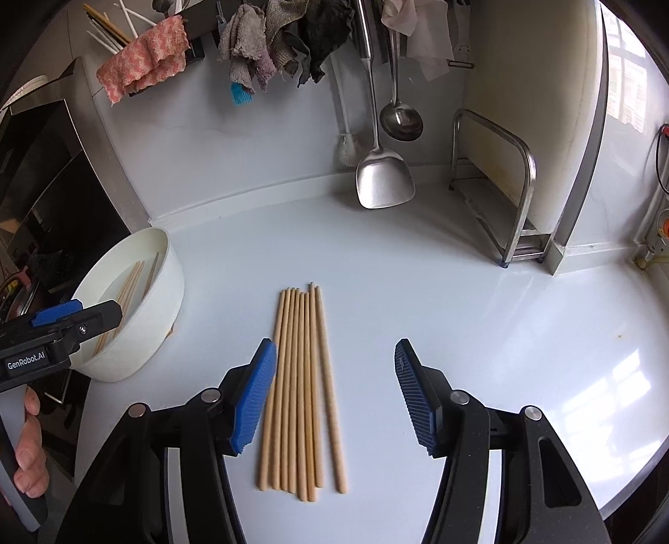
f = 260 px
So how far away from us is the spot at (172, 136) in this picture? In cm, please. 38.2 cm.
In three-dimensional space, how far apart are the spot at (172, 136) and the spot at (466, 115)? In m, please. 0.511 m.
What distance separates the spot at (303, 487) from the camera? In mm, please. 168 mm.
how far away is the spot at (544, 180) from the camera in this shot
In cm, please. 20.9 cm.
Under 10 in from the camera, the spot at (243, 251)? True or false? False.
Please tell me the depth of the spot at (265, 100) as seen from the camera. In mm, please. 363 mm.
